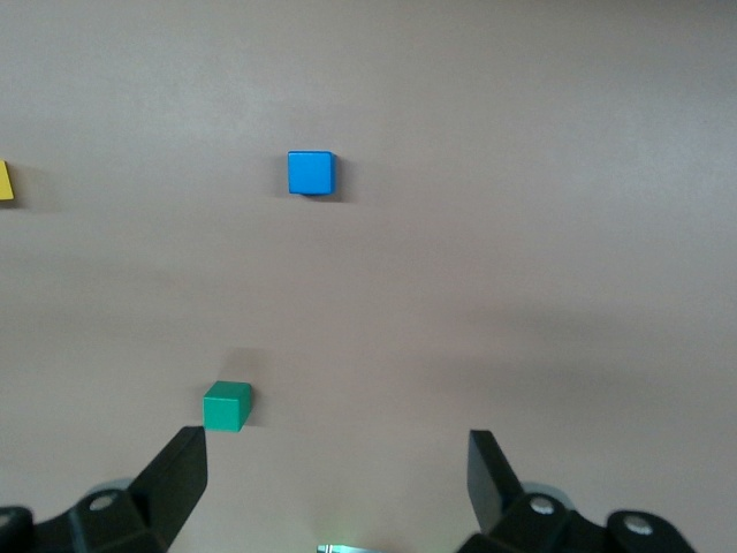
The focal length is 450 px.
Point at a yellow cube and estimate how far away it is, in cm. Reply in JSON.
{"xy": [6, 190], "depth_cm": 57.5}
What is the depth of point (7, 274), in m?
0.610
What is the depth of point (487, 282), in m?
0.589
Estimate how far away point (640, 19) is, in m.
0.516
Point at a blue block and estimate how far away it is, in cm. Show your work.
Position in the image: (311, 167)
Edges: (288, 173), (335, 173)
Apparent size = 335 − 288 = 47 px
Physical size ≈ 5.6 cm
Distance from the camera = focal length × physical size ÷ apparent size = 450 × 5.6 ÷ 47 = 53.6 cm
